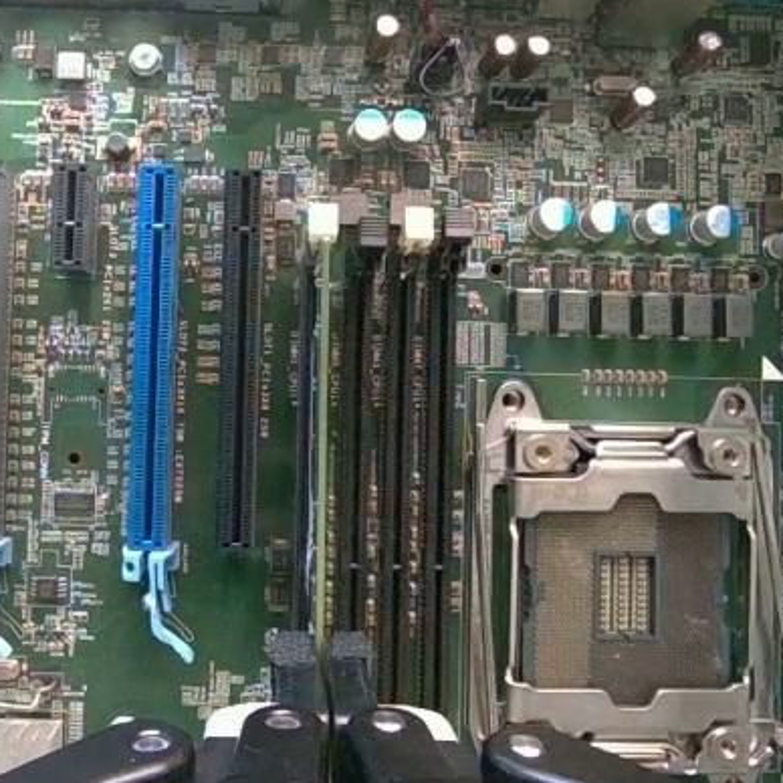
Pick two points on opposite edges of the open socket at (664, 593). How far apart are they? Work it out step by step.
Actual size ≈ 7.7 cm
Endpoints: (470, 588), (775, 596)
Size in the image = √((775 - 470)² + (596 - 588)²) = 305 px
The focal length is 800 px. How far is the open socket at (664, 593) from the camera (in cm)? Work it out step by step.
Depth = focal length × actual size / size in the image = 800 × 7.7 / 305 = 20.2 cm
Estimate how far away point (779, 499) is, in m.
0.20
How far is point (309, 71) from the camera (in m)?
0.20
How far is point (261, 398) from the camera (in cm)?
19.6
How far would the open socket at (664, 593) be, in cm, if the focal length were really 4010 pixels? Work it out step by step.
Depth = focal length × actual size / size in the image = 4010 × 7.7 / 305 = 101.2 cm
